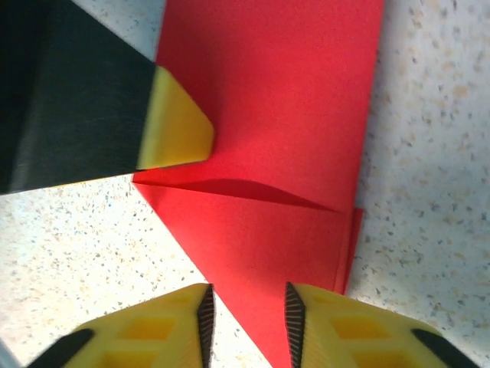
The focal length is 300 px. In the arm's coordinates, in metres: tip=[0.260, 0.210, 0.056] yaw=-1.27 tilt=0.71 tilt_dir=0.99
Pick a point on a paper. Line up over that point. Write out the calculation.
Paper: pixel (268, 114)
Spot straight below the gripper: (293, 274)
Gap right in the picture ~ -0.012 m
Gap up in the picture ~ 0.071 m
Picture right, in the arm's axes = (cos(yaw), sin(yaw)) = (cos(-1.27), sin(-1.27)) = (0.296, -0.955)
Picture up, in the arm's axes = (-sin(yaw), cos(yaw)) = (0.955, 0.296)
Move = gap right * picture right + gap up * picture up = -0.012 * (0.296, -0.955) + 0.071 * (0.955, 0.296) = (0.064, 0.032) m
New position = tip + move = (0.260, 0.210) + (0.064, 0.032) = (0.324, 0.242) m
Distance to move = sqrt(0.064**2 + 0.032**2) = 0.072 m
Already lined up (within 0.02 m)? 0.072 >= 0.02, so no
